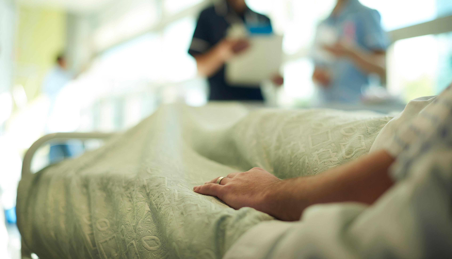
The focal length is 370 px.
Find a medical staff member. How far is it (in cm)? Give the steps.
Location: (52, 95)
Opposite edges: (57, 56), (60, 160)
Size in pixels = sqrt((60 - 57)**2 + (160 - 56)**2) = 104 px
Physical size ~ 111.0 cm
Distance = focal length * physical size / size in pixels = 370 * 111.0 / 104 = 394.9 cm
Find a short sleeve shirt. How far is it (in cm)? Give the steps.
Location: (213, 36)
Opposite edges: (218, 3), (231, 98)
Size in pixels = sqrt((231 - 218)**2 + (98 - 3)**2) = 96 px
Physical size ~ 49.7 cm
Distance = focal length * physical size / size in pixels = 370 * 49.7 / 96 = 191.6 cm
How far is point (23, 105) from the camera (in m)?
4.867
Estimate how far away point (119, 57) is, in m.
5.351
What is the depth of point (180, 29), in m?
4.078
